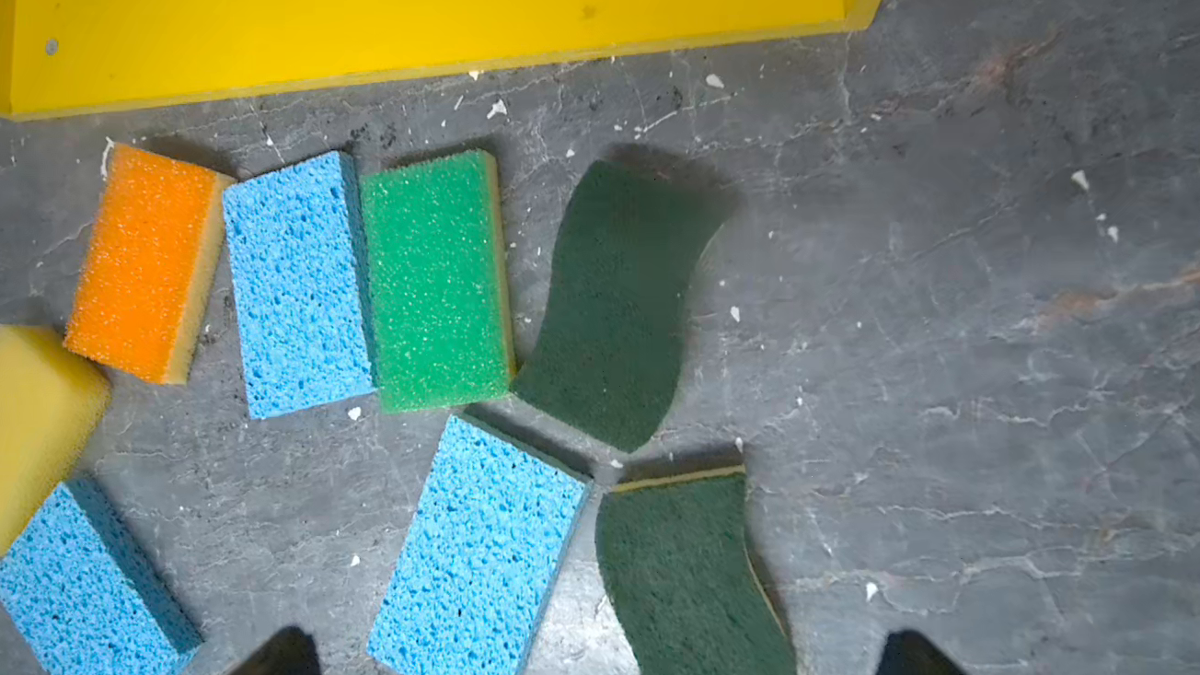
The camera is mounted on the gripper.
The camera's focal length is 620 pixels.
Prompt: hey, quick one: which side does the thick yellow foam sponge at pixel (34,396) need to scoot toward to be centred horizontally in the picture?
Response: right

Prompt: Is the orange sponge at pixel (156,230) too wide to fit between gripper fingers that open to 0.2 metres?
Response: no

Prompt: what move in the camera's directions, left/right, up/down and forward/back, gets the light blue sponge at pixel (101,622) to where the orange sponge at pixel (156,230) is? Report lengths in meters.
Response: right: 0.030 metres, up: 0.203 metres, forward: 0.001 metres

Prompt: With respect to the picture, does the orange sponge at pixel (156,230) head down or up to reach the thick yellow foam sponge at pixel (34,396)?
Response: down

